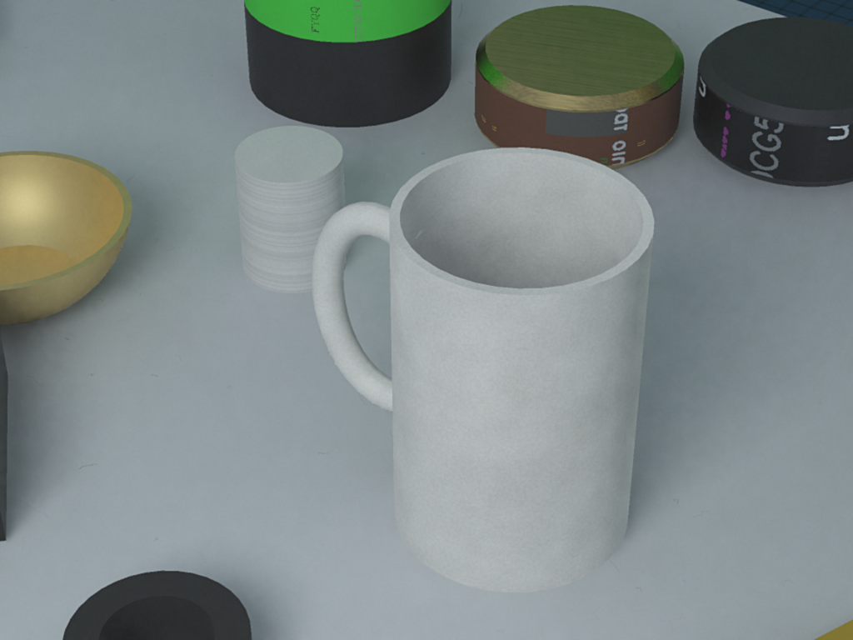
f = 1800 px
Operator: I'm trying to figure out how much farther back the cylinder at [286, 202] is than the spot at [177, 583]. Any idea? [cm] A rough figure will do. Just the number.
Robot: 12
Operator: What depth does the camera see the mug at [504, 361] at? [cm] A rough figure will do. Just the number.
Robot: 48
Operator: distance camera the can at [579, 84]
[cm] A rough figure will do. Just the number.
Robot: 71
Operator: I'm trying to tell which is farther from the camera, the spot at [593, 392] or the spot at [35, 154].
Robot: spot at [35, 154]
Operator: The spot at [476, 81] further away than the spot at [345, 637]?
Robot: Yes
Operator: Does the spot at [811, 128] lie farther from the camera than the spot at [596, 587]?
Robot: Yes
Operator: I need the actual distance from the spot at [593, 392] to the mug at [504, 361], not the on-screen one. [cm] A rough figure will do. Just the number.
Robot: 3
